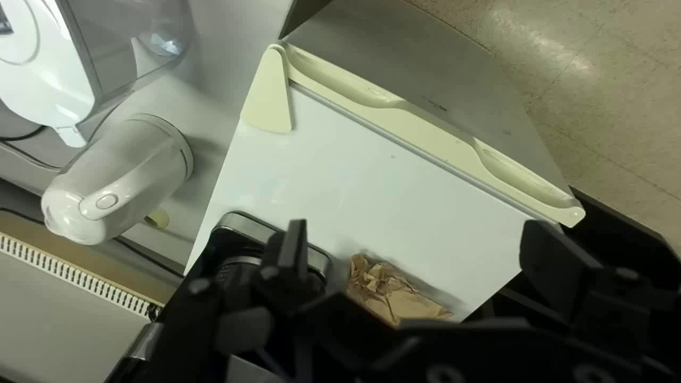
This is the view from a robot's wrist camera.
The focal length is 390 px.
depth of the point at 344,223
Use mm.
Looks like 603 millimeters.
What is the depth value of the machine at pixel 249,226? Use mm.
I'd estimate 617 millimeters.
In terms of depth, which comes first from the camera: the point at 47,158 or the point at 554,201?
It's the point at 554,201.
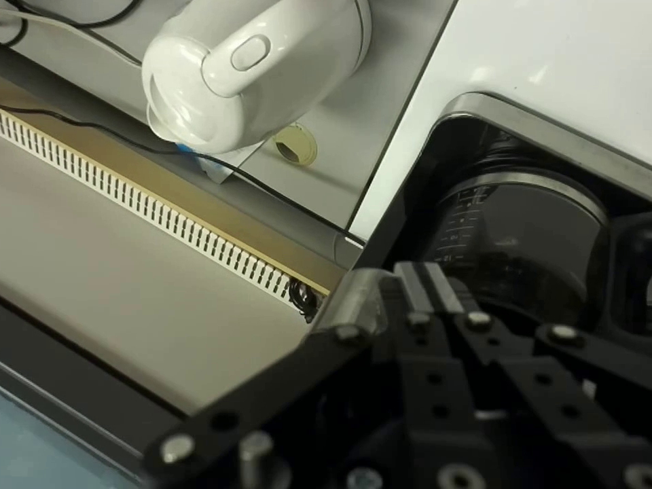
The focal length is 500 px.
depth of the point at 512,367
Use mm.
Looks like 102 millimeters.
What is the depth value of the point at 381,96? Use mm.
I'd estimate 596 millimeters.
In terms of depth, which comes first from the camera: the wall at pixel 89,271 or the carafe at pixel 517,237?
It's the carafe.
